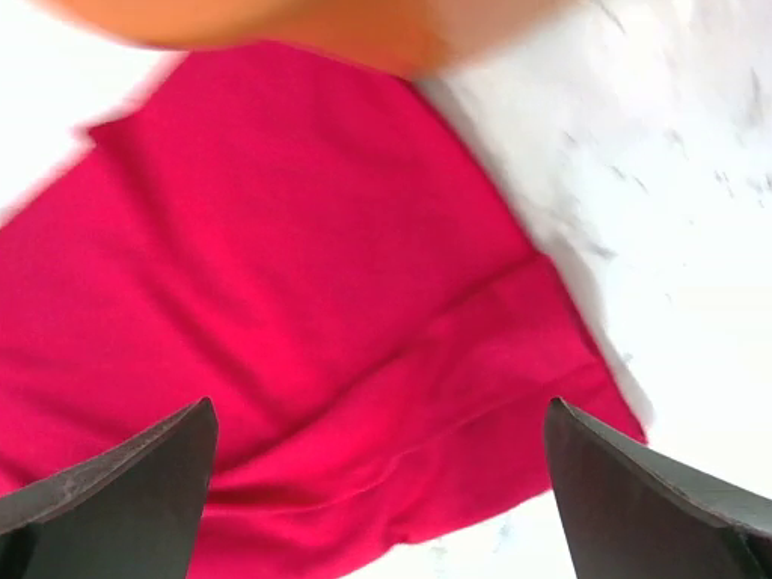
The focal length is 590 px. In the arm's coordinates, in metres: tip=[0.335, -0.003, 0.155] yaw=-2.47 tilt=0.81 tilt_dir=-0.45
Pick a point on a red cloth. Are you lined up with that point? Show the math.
Red cloth: at (278, 243)
Spot straight below the gripper: (499, 339)
Error right in the picture ~ -0.117 m
Error up in the picture ~ 0.044 m
Picture right, in the arm's axes = (cos(yaw), sin(yaw)) = (cos(-2.47), sin(-2.47)) = (-0.783, -0.622)
Picture up, in the arm's axes = (-sin(yaw), cos(yaw)) = (0.622, -0.783)
Move = error right * picture right + error up * picture up = -0.117 * (-0.783, -0.622) + 0.044 * (0.622, -0.783) = (0.119, 0.038) m
New position = tip + move = (0.335, -0.003) + (0.119, 0.038) = (0.454, 0.035) m
Distance to move = sqrt(0.119**2 + 0.038**2) = 0.125 m
Lined up (within 0.02 m)? 0.125 >= 0.02, so no
